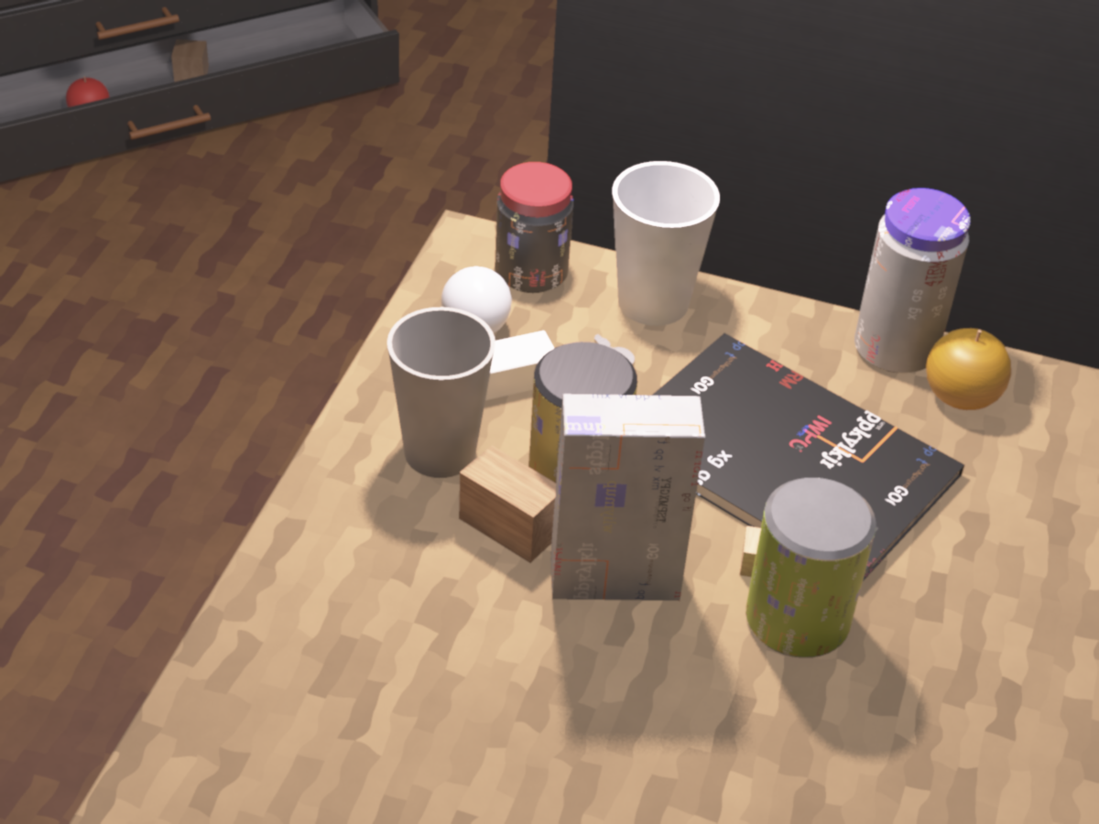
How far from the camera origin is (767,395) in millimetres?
1435

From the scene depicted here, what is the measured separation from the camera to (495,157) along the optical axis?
2.79 metres

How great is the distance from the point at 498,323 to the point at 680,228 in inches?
6.45

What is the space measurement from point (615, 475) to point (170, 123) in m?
1.68

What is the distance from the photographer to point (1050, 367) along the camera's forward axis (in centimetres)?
149.4

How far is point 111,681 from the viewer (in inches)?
80.59

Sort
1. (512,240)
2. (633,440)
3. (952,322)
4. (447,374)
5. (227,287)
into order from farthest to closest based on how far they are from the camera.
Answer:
1. (227,287)
2. (952,322)
3. (512,240)
4. (447,374)
5. (633,440)

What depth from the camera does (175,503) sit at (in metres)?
2.25

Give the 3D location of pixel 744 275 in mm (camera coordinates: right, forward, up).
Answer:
(212, 1995, 149)

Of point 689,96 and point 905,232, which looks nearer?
point 905,232

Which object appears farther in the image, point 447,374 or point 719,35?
point 719,35

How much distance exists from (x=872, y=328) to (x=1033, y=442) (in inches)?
6.05

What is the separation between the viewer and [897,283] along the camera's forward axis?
4.641 feet

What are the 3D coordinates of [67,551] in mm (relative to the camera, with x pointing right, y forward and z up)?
(-574, 2181, -166)

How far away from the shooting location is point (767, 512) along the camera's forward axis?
1.21 m

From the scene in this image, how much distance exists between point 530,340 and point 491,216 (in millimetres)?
1265

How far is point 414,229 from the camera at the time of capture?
2.65 meters
